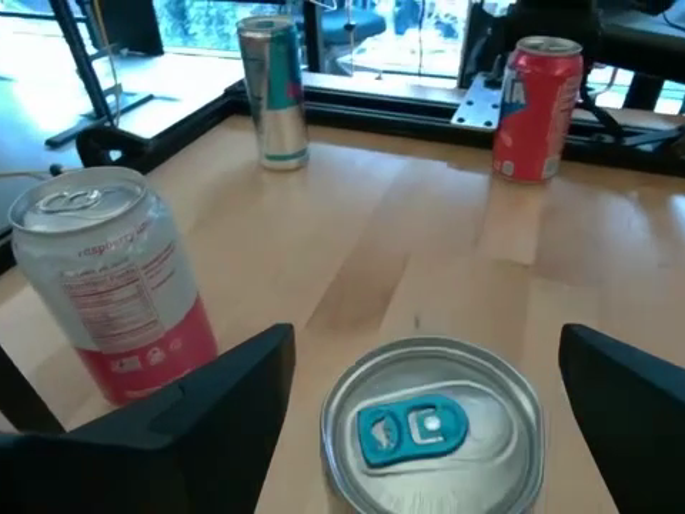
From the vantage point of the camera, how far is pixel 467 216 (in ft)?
1.301

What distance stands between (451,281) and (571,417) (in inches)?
4.88

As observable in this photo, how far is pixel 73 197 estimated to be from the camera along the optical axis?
212mm

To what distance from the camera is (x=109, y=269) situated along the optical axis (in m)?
0.201

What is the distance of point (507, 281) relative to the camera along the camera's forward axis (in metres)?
0.330

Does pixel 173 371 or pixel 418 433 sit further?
pixel 173 371

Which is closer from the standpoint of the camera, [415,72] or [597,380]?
[597,380]

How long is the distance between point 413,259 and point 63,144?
8.979 feet

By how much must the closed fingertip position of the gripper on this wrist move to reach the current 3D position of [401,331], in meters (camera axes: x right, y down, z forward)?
(0.020, 0.029, 0.192)

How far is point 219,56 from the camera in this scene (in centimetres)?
357.3

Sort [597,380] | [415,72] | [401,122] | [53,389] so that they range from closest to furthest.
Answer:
[597,380] < [53,389] < [401,122] < [415,72]

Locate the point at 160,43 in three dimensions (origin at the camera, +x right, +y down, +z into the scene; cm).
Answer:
(-136.6, -161.5, 362.6)

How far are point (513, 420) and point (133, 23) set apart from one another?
4.079 m

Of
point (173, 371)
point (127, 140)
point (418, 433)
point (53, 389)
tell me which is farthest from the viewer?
point (127, 140)

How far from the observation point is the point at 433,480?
0.213 m

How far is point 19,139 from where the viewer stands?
2642 mm

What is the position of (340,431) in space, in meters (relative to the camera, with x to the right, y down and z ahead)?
(-0.001, 0.090, 0.239)

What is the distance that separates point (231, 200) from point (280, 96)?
10.6 cm

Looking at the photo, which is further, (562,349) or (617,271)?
(617,271)

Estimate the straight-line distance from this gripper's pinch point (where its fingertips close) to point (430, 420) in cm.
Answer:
14.4

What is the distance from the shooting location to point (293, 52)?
419mm

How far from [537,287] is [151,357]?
0.826 feet

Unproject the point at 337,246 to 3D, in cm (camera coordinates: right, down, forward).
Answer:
(-0.3, -0.8, 37.4)

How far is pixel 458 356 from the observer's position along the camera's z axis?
0.261m

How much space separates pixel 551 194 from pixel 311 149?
254mm

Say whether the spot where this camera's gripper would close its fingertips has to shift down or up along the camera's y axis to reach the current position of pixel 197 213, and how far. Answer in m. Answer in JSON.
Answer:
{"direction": "up", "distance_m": 0.059}

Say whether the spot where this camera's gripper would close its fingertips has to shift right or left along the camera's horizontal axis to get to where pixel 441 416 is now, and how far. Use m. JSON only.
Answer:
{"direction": "right", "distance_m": 0.032}
